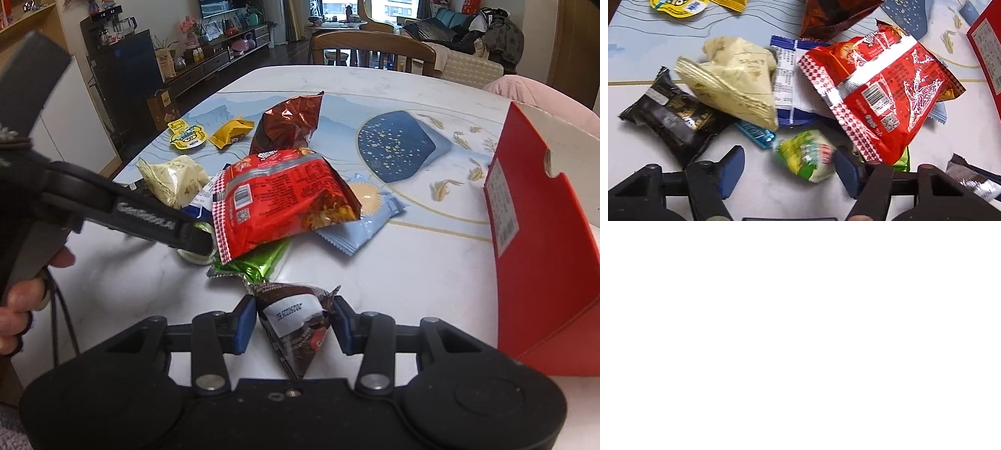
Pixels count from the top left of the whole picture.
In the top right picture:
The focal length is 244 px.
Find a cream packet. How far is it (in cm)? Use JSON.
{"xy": [731, 78], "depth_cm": 13.9}
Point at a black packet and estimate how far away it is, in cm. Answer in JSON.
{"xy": [673, 113], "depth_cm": 14.9}
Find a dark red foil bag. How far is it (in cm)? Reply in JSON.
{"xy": [835, 0], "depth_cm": 18.5}
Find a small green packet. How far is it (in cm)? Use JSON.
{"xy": [807, 159], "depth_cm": 15.6}
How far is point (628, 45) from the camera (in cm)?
20.1
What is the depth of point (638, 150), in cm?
15.8
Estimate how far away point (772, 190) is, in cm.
16.0
